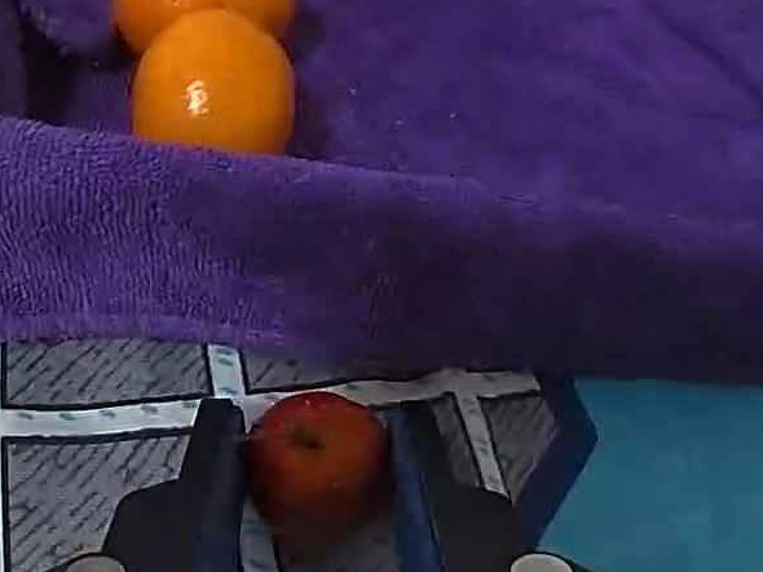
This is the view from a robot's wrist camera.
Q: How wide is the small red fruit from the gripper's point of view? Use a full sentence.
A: The width of the small red fruit is 20mm.
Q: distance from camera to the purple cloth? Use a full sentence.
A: From the lens, the purple cloth is about 185mm away.
